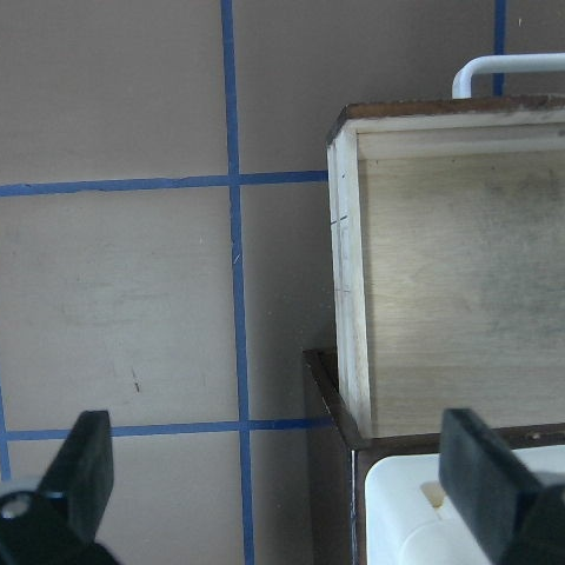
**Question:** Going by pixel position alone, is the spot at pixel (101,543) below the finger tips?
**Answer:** yes

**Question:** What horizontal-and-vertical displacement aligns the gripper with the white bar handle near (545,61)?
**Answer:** 185 millimeters to the right, 138 millimeters up

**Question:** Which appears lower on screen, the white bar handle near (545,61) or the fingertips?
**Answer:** the fingertips

